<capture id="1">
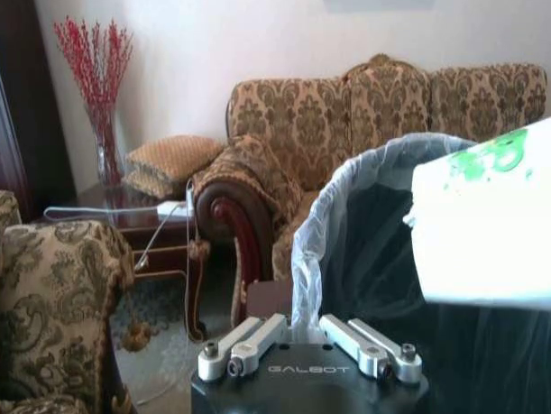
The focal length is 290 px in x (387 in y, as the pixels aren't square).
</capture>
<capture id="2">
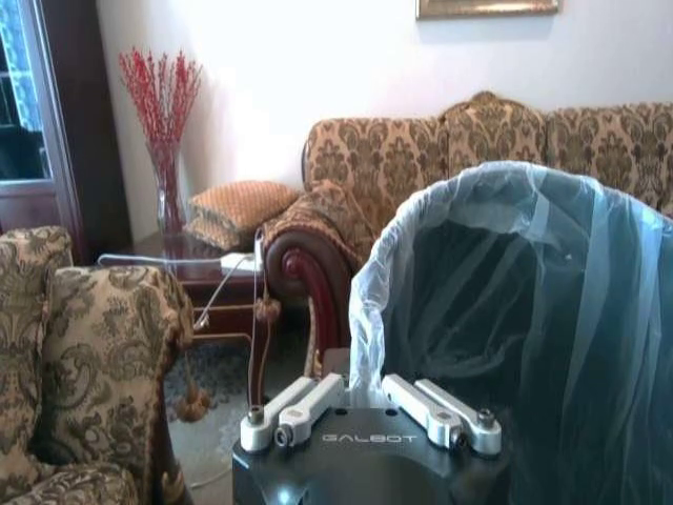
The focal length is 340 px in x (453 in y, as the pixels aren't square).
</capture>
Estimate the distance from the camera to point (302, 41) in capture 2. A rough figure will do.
Somewhere near 2.0 meters.
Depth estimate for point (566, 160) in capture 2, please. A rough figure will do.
About 1.8 meters.
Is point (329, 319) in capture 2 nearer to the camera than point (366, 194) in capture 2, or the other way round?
That would be point (329, 319) in capture 2.
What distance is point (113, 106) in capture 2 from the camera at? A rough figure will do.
About 2.1 meters from the camera.
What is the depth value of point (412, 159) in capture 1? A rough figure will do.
About 0.3 meters.
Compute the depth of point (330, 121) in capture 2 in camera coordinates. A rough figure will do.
Approximately 1.8 meters.
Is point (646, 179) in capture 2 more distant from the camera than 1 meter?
Yes
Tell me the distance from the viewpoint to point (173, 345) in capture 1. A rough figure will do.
It's roughly 1.5 meters from the lens.
